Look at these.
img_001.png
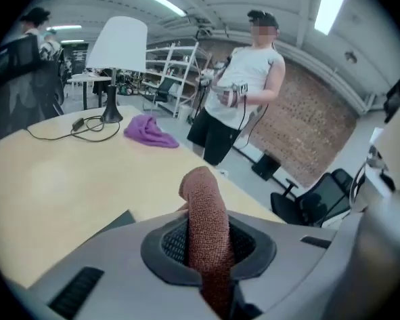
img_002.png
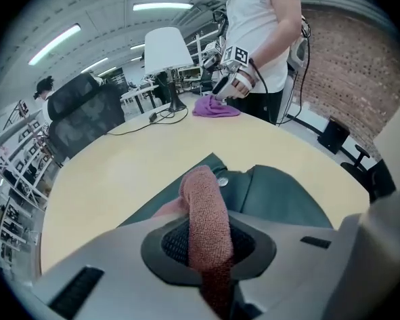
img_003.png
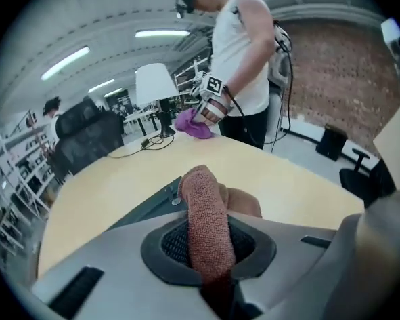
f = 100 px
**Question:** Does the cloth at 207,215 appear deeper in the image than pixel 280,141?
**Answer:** no

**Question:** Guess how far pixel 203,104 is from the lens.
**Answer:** 0.36m

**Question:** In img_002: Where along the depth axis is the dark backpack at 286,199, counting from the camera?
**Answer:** 0.10m

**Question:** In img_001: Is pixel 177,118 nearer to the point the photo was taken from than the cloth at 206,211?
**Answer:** no

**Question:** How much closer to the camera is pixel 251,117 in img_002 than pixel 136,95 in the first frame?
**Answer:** 2.88m

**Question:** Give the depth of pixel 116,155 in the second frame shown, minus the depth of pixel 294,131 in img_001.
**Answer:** -1.41m

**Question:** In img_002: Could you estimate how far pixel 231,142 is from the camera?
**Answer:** 0.26m

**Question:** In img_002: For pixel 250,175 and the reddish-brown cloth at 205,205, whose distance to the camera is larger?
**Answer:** pixel 250,175

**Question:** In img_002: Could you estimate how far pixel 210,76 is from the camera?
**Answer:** 2.18m

